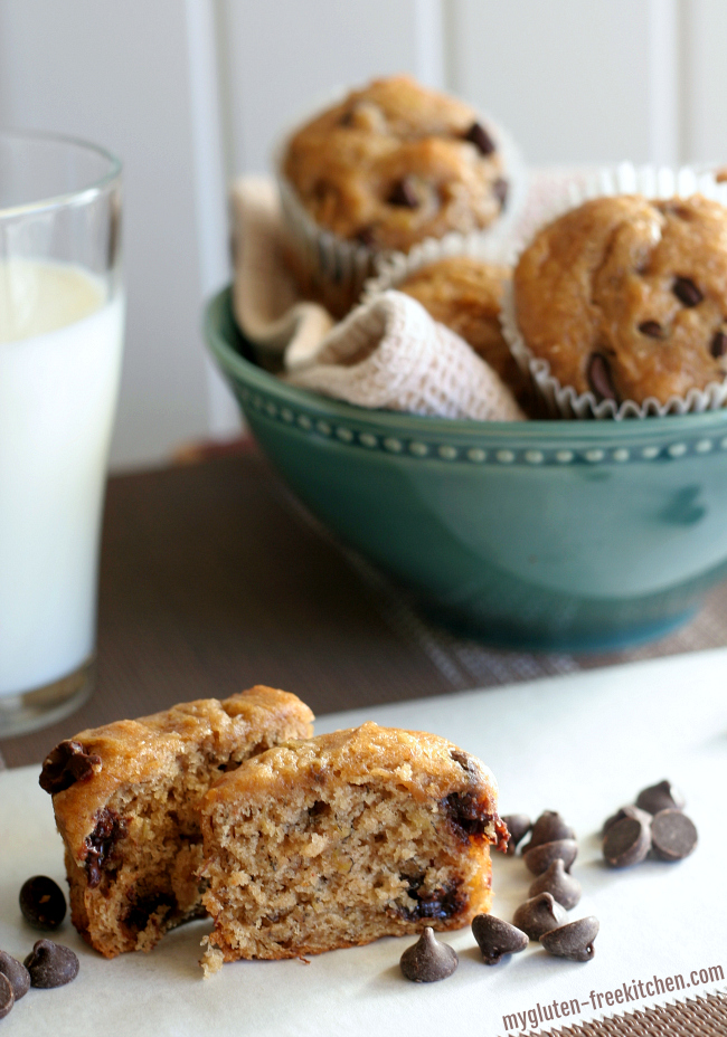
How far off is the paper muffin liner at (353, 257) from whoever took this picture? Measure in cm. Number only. 53.3
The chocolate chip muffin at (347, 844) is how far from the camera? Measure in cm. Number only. 40.2
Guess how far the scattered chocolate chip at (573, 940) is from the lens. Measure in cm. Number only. 39.5
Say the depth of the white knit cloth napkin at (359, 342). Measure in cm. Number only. 47.6
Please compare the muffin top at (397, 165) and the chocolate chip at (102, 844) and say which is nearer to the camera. chocolate chip
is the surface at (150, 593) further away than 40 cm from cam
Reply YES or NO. YES.
